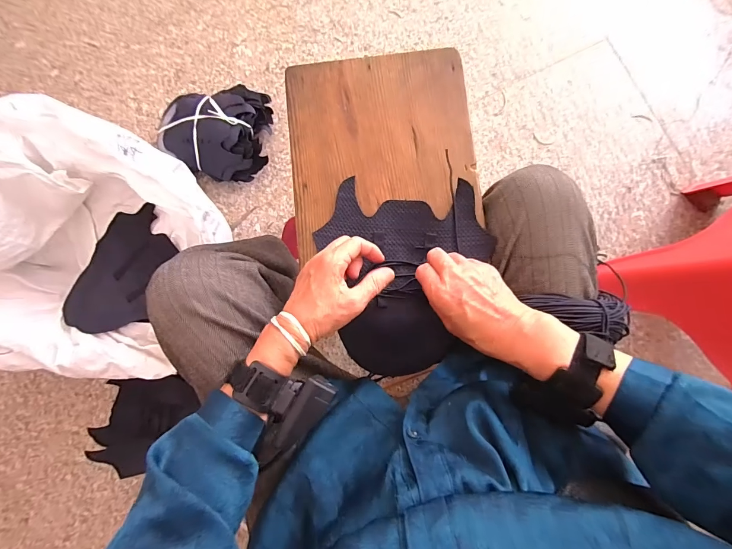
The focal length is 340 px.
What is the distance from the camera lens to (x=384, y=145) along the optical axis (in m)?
0.427

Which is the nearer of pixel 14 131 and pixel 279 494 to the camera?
pixel 279 494

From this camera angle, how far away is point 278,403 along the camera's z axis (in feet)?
1.037

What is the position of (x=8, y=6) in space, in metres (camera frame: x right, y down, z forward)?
(-0.953, -0.713, 0.899)

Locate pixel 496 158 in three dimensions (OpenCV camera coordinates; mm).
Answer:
(325, -290, 839)

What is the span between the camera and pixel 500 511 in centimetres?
20.1

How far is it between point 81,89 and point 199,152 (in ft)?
1.340

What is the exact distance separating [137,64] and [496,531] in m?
1.191

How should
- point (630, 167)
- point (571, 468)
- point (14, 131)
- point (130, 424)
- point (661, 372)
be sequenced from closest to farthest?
point (661, 372) < point (571, 468) < point (14, 131) < point (130, 424) < point (630, 167)

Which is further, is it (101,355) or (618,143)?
(618,143)

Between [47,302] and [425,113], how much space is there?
80.3cm

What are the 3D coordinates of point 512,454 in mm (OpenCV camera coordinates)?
(122, 151, 282)

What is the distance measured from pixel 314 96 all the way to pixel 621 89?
33.83 inches

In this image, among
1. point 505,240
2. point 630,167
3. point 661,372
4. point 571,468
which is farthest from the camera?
point 630,167

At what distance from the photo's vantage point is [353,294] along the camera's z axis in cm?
33.2

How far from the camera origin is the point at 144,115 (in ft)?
2.866

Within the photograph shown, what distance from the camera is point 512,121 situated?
0.849 m

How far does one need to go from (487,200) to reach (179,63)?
2.999ft

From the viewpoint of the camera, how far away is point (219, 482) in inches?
10.79

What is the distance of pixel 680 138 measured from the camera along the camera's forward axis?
830mm

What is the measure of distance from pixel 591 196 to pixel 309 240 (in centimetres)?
75.1

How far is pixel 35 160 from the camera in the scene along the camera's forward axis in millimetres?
582

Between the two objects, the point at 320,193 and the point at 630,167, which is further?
the point at 630,167
